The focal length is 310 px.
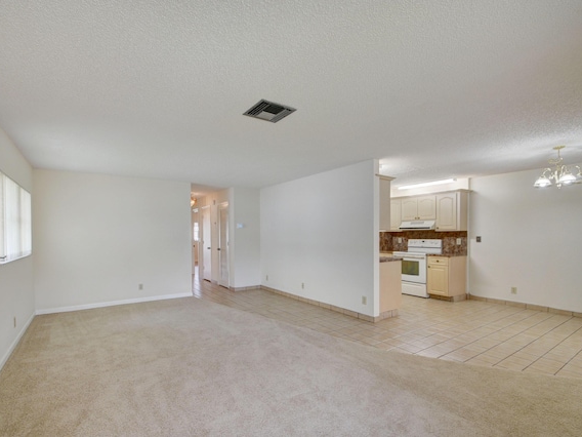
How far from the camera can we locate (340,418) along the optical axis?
2247 millimetres

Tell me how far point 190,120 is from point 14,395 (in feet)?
9.09

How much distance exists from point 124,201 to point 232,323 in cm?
323

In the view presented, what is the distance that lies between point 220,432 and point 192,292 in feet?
15.4

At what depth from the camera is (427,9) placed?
1498 millimetres

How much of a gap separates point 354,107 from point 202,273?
7475 millimetres

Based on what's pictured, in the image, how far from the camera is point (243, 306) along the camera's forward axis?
568cm

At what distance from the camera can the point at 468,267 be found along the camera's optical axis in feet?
21.1

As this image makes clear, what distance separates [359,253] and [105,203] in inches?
183

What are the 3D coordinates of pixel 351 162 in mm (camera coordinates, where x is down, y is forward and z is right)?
(-883, 4873, 959)

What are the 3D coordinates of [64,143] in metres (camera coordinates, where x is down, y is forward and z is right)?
(-0.89, 3.57, -2.68)

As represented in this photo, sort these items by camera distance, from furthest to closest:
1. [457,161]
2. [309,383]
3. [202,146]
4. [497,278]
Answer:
[497,278] → [457,161] → [202,146] → [309,383]

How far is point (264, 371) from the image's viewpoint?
117 inches

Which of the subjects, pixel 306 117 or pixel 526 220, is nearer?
pixel 306 117

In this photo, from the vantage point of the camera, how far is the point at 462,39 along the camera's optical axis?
172cm

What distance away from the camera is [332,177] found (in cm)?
546

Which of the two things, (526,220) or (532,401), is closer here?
(532,401)

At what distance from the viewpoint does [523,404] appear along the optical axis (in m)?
2.46

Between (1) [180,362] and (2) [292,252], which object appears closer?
(1) [180,362]

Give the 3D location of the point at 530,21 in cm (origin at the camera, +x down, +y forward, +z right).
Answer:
(-100, 158, 121)

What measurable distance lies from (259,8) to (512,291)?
21.2 ft

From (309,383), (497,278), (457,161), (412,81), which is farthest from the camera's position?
(497,278)

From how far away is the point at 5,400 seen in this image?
7.96 feet
